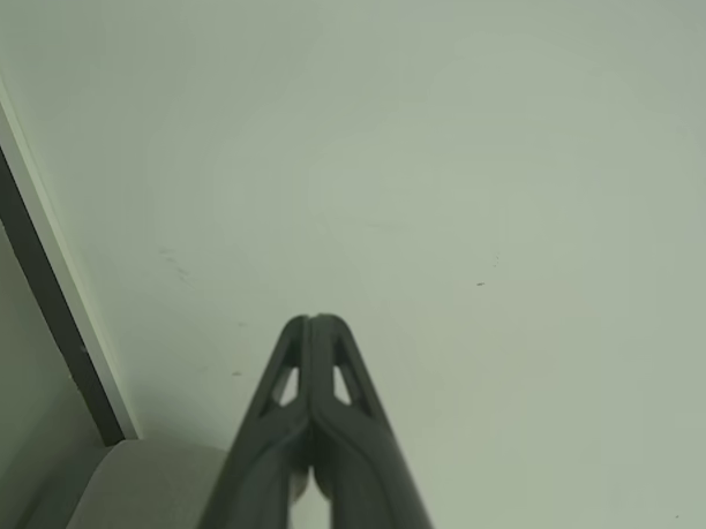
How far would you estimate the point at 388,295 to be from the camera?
0.71 meters

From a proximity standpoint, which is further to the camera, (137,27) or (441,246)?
(441,246)

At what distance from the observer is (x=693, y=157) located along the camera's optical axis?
630mm

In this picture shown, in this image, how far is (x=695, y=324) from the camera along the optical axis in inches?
27.48

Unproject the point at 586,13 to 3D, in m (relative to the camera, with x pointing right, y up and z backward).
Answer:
(0.222, 0.239, -0.565)

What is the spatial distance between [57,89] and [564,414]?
2.436 ft

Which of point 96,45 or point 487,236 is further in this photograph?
point 487,236

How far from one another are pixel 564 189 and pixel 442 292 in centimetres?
18.2

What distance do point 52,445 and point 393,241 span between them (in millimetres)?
581

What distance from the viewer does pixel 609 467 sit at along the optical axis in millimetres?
795

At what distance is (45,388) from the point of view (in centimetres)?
76.7

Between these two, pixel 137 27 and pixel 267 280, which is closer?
pixel 137 27

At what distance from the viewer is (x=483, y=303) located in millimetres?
720

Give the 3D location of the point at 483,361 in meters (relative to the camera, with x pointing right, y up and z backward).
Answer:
(0.177, -0.132, -0.760)

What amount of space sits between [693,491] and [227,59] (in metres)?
0.86

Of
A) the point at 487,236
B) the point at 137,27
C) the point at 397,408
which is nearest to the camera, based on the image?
the point at 137,27

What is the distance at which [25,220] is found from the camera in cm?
65.6

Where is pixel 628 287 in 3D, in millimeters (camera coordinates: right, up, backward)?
(335, -30, -704)

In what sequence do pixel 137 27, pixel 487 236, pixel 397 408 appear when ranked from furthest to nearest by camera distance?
pixel 397 408, pixel 487 236, pixel 137 27

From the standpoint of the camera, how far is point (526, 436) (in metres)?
0.79

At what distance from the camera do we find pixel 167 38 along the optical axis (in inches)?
21.97

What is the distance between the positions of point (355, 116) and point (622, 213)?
1.062 feet

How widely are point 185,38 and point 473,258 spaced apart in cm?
40.3
